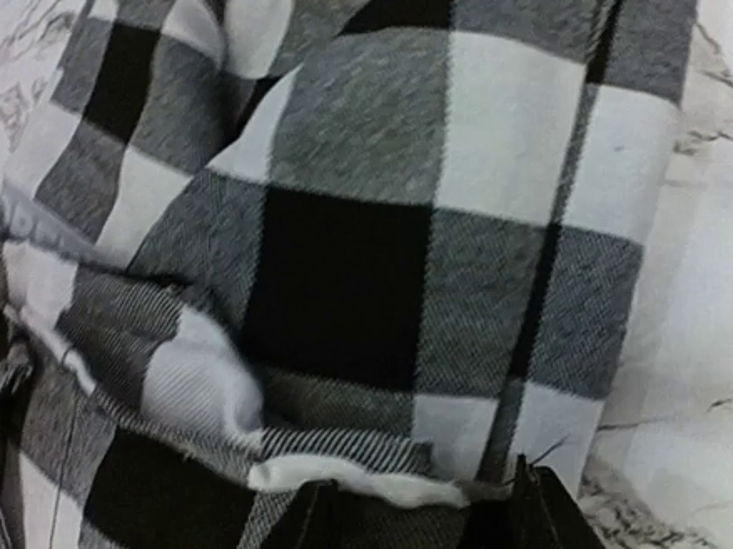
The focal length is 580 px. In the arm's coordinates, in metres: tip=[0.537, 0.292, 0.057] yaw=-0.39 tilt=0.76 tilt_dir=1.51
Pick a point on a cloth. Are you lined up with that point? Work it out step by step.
Cloth: pixel (336, 169)
Where the gripper would land if lowered vertically: (425, 499)
Offset right in the image: about -0.021 m
Offset up in the image: about 0.068 m
Image right, in the arm's axes = (cos(yaw), sin(yaw)) = (cos(-0.39), sin(-0.39)) = (0.925, -0.380)
Image up, in the arm's axes = (-sin(yaw), cos(yaw)) = (0.380, 0.925)
Move = offset right * image right + offset up * image up = -0.021 * (0.925, -0.380) + 0.068 * (0.380, 0.925) = (0.006, 0.071) m
Goal = tip + move = (0.537, 0.292) + (0.006, 0.071) = (0.543, 0.363) m
Distance to move = sqrt(0.006^2 + 0.071^2) = 0.071 m
Lined up (within 0.02 m)? 0.071 >= 0.02, so no
